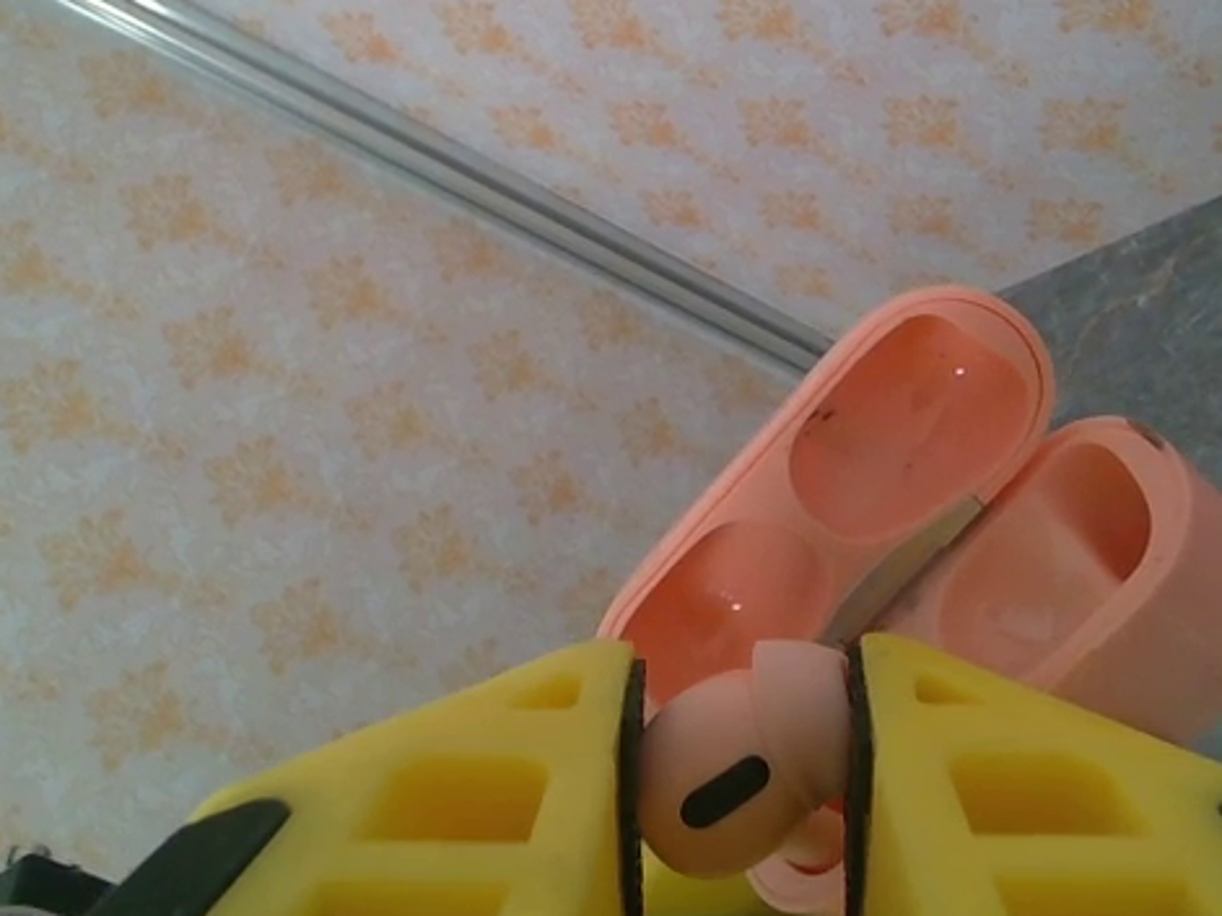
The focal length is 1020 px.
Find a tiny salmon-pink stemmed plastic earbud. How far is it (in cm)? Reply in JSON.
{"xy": [748, 751], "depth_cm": 8.0}
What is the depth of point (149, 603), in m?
0.596
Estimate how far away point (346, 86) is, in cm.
72.2
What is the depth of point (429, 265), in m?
0.750
